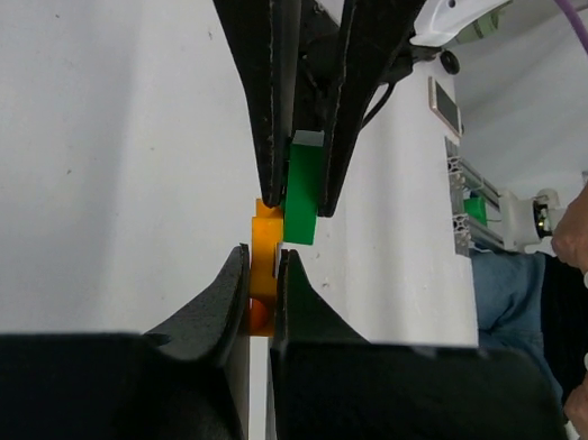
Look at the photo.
[request] So how far away from us is the orange lego at (268, 234) in this picture? (Unit: inches)
[reply] 5.3
[request] What depth would a depth sensor at the camera report for the surface at (372, 282)? (Unit: inches)
[reply] 22.5
[request] How far away does the surface at (263, 101) sit from the point where this was shot? (Unit: inches)
[reply] 4.1
[request] Is the surface at (241, 267) farther from the camera than the surface at (490, 45)?
[reply] nope
